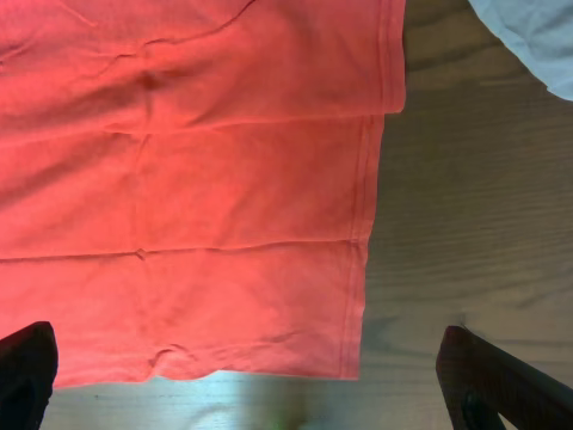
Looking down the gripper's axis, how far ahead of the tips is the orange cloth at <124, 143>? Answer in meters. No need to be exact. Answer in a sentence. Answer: The axial distance from the jaws to the orange cloth at <124, 143> is 0.17 meters.
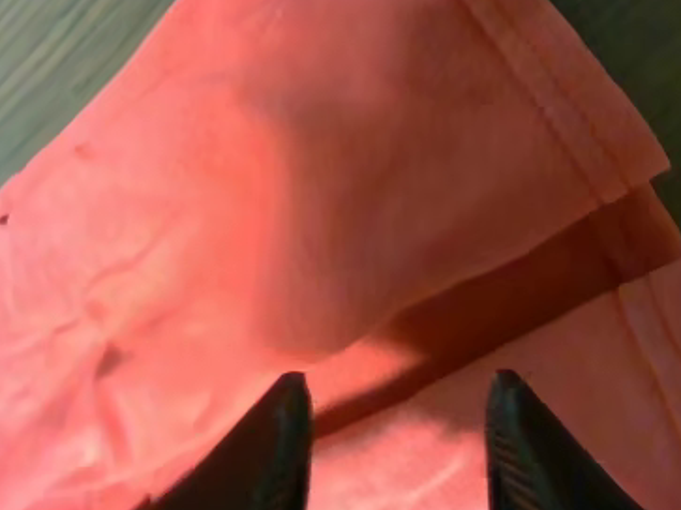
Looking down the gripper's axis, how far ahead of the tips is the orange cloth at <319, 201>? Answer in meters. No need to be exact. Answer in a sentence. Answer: The axial distance from the jaws to the orange cloth at <319, 201> is 0.06 meters.
